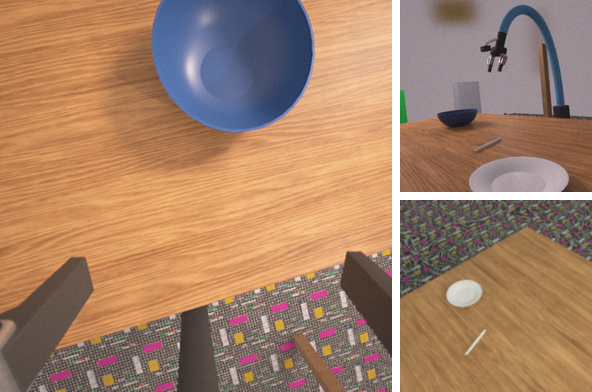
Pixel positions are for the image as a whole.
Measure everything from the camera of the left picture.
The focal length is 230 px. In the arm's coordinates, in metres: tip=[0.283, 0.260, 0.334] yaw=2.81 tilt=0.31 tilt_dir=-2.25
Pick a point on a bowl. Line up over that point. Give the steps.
Bowl: pixel (233, 59)
Going straight down, the gripper lands at: (197, 207)
Offset right in the picture ≈ 0.056 m
Offset up in the picture ≈ 0.202 m
Picture right, in the arm's axes = (cos(yaw), sin(yaw)) = (cos(2.81), sin(2.81)) = (-0.946, 0.326)
Picture up, in the arm's axes = (-sin(yaw), cos(yaw)) = (-0.326, -0.946)
Move = offset right × picture right + offset up × picture up = 0.056 × (-0.946, 0.326) + 0.202 × (-0.326, -0.946) = (-0.119, -0.173) m
Goal = tip + move = (0.283, 0.260) + (-0.119, -0.173) = (0.164, 0.087) m
Distance to move = √((-0.119)² + (-0.173)²) = 0.210 m
Already lined up (within 0.02 m)? 0.210 ≥ 0.02, so no
